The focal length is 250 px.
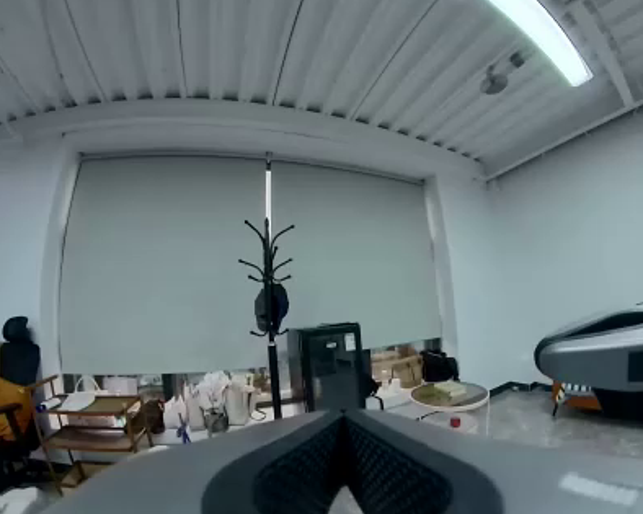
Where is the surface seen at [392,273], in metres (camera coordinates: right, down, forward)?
(0.694, 0.152, 2.352)

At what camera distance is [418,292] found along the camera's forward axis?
7.881ft

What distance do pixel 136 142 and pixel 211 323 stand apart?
5.555ft

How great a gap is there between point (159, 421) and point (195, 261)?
119.9cm

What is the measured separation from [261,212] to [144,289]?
3.676 ft

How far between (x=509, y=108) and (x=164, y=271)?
11.203 feet

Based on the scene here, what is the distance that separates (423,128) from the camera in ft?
7.710

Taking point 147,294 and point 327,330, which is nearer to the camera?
point 327,330

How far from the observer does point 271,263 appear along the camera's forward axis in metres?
1.482

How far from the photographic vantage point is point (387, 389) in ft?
6.304

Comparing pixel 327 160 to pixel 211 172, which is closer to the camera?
pixel 211 172

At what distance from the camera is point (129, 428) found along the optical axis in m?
0.966

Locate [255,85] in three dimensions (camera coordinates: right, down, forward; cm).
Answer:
(-55.5, -141.4, 184.7)

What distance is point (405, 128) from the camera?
237.4 cm

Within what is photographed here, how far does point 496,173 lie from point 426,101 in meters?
1.461

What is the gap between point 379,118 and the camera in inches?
88.93

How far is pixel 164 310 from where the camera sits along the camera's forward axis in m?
1.690

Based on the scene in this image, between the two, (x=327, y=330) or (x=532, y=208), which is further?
(x=532, y=208)

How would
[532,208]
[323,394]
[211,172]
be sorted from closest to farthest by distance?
[323,394], [211,172], [532,208]

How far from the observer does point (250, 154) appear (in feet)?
7.248

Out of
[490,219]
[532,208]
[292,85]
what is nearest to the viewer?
[292,85]

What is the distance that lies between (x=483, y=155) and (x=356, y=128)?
5.754 ft

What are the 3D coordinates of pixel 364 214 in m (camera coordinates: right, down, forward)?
(0.420, -0.425, 2.413)
